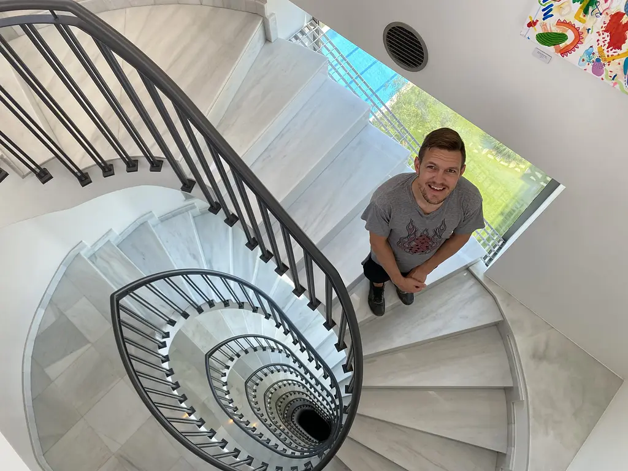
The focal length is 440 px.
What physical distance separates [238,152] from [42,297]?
2.92 meters

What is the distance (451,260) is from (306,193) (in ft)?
4.45

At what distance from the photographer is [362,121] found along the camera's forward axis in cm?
397

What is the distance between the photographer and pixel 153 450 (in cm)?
491

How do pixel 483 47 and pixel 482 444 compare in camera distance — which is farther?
pixel 482 444

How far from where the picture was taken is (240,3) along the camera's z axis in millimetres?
3764

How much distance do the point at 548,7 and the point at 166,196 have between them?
178 inches

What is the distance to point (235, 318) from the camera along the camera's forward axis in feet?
21.0

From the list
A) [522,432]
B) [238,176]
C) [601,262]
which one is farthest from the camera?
[522,432]

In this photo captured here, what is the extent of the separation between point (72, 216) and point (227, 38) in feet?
8.20

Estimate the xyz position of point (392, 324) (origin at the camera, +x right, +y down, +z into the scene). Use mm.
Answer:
(660, 748, 3746)

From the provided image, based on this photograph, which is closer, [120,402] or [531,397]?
[531,397]

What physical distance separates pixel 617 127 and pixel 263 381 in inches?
271

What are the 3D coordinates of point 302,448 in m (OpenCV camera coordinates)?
(-0.19, 3.45, 7.21)

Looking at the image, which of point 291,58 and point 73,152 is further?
point 291,58

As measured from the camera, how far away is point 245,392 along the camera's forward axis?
7328mm

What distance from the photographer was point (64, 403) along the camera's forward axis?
4.75 metres

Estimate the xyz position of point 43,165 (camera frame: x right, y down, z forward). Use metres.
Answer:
(-1.78, -0.46, 2.92)

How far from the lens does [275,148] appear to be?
3744 millimetres

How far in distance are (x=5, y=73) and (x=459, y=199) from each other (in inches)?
127

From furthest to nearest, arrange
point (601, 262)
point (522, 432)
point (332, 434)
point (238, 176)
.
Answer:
point (332, 434) > point (522, 432) > point (601, 262) > point (238, 176)

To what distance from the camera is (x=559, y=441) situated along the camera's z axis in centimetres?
328

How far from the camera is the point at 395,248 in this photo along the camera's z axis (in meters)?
2.79
